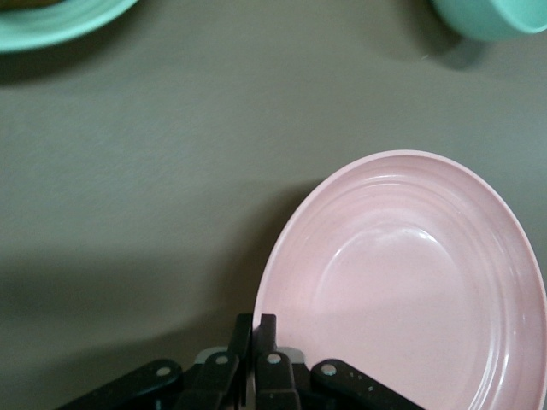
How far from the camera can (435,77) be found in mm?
280

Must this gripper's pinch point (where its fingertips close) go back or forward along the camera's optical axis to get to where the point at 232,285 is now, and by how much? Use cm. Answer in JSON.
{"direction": "forward", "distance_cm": 3.2}

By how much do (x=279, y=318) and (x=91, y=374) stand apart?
9.8 cm

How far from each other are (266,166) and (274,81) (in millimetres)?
55

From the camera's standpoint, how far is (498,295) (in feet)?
0.641

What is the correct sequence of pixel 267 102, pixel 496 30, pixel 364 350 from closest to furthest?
pixel 364 350
pixel 267 102
pixel 496 30

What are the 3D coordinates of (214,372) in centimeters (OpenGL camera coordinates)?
(-2.0, -5.5, -11.0)

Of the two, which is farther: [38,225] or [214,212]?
[214,212]

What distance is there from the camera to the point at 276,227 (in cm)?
21.1

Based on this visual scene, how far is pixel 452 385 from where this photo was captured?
19.7 cm

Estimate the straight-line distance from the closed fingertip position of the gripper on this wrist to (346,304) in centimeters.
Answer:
5.4

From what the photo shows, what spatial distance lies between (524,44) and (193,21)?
13.72 inches

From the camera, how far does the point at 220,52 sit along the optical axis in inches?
7.72

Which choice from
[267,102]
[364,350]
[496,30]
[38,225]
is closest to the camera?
[38,225]

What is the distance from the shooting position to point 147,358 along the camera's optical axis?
17.5 centimetres

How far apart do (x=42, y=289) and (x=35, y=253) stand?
1.8 centimetres

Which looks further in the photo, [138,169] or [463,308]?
[463,308]

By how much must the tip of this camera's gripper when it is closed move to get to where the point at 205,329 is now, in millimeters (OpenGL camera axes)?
(-30, -7, -24)

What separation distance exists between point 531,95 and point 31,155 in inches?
17.36

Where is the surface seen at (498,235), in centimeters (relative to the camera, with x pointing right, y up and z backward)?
(12.9, -1.5, -19.0)

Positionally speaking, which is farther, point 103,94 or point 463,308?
point 463,308

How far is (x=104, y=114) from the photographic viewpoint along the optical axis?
0.167m

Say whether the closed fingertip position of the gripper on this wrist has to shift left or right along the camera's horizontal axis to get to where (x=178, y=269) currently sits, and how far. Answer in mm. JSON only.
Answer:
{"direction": "left", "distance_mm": 44}

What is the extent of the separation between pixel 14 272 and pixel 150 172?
0.076m

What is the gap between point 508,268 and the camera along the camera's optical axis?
19.2 cm

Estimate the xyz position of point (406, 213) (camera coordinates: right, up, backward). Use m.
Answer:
(0.075, -0.003, -0.189)

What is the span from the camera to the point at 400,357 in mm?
195
